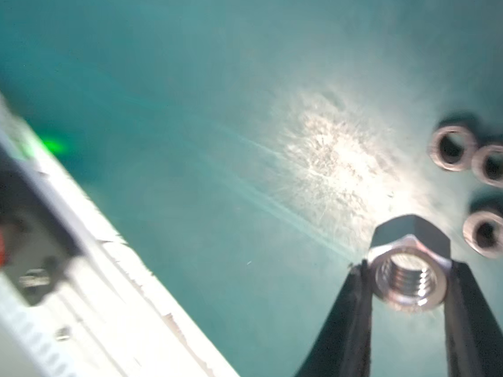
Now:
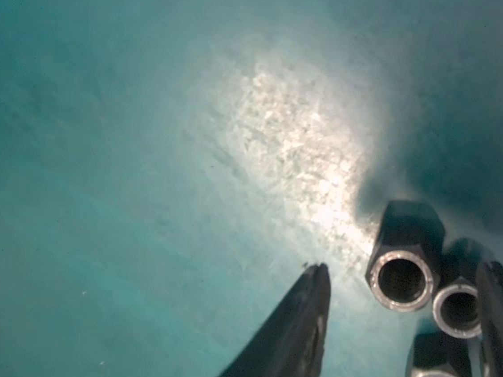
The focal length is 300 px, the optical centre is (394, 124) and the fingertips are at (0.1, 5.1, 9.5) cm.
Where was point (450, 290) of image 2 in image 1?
[486, 152]
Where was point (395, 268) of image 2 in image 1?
[446, 142]
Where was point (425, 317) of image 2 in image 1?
[472, 176]
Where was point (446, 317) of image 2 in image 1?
[485, 173]
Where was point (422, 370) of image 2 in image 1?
[476, 215]
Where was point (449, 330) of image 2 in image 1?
[490, 182]
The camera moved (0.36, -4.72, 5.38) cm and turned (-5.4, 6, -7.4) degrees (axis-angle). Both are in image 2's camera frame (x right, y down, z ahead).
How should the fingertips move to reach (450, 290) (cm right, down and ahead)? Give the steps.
In image 1: (486, 152)
Lens distortion: small
Corrected for the turn = (486, 152) rotated by (5.4, -6, 7.4) degrees = (450, 133)
Parallax in y = 133 - 290 = -157 px
Pixels from centre = 133 - 124 = 9 px
Depth = (focal length * move down - pixels from centre * move ahead) / parallax = (300 * (-4.72) - 9 * 5.38) / (-157) = (-1416 - 48.42) / (-157) = -1464.42 / (-157) = 9.3 cm
Right of the camera ~ 1.7 cm
Down from the camera ~ 4.9 cm
Offset = (right, down, depth) - fingertips = (1.7, 4.9, 9.3) - (0.1, 5.1, 9.5) = (1.6, -0.2, -0.2) cm
Is that point where the fingertips would close? yes
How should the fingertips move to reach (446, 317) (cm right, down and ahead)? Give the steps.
In image 1: (485, 173)
Lens distortion: small
Corrected for the turn = (485, 173) rotated by (5.4, -6, 7.4) degrees = (446, 152)
Parallax in y = 152 - 317 = -165 px
Pixels from centre = 152 - 124 = 28 px
Depth = (focal length * move down - pixels from centre * move ahead) / parallax = (300 * (-4.72) - 28 * 5.38) / (-165) = (-1416 - 150.64) / (-165) = -1566.64 / (-165) = 9.5 cm
Right of the camera ~ 1.6 cm
Down from the camera ~ 5.7 cm
Offset = (right, down, depth) - fingertips = (1.6, 5.7, 9.5) - (0.1, 5.1, 9.5) = (1.5, 0.6, 0.0) cm
Is that point where the fingertips would close? yes
